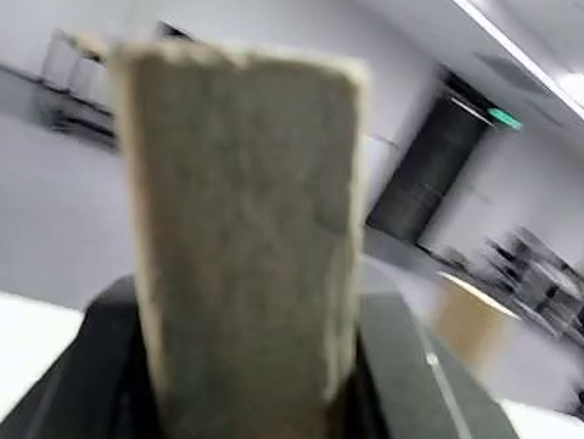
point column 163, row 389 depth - 2 inches
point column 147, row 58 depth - 2 inches
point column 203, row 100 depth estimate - 2 inches
